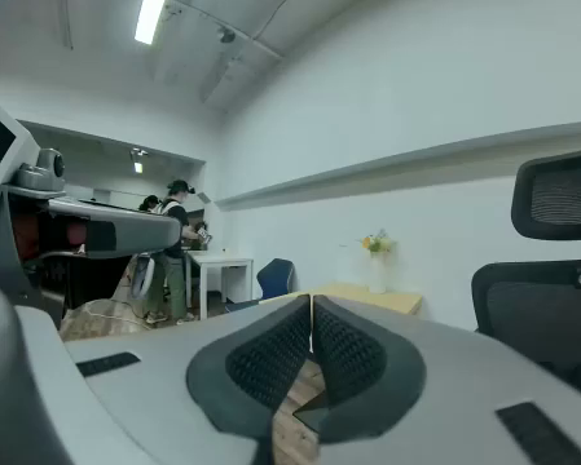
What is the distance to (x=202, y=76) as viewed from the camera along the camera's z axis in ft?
7.909

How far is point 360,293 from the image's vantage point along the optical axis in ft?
3.940

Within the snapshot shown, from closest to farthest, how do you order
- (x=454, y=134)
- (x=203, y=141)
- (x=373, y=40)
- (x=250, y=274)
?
(x=454, y=134), (x=373, y=40), (x=250, y=274), (x=203, y=141)

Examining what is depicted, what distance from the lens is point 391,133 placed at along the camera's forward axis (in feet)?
2.949

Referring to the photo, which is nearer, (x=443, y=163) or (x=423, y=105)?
(x=423, y=105)

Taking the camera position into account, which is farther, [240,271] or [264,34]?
[240,271]

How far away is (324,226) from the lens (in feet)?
5.139

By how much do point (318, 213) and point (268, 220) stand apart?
74.6 centimetres

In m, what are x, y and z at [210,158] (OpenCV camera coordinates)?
(-1.436, -1.260, 3.163)

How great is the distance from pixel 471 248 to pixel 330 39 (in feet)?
6.180

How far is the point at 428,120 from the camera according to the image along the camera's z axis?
0.729m

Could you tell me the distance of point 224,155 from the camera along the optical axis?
284.7cm

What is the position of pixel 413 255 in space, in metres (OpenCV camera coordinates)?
(0.722, 0.156, 1.037)

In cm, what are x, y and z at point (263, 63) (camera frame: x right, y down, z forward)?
(-42.2, -219.8, 199.5)

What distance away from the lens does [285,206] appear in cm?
194.3

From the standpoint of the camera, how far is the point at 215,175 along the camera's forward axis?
10.644 feet

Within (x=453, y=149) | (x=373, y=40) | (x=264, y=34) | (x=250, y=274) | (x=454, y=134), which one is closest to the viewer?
(x=454, y=134)

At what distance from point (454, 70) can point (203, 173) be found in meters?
3.475

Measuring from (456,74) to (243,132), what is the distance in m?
2.356

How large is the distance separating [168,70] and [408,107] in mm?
3427

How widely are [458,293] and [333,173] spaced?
3.661 feet

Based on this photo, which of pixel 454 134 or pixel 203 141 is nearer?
pixel 454 134

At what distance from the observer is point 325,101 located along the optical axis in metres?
1.243
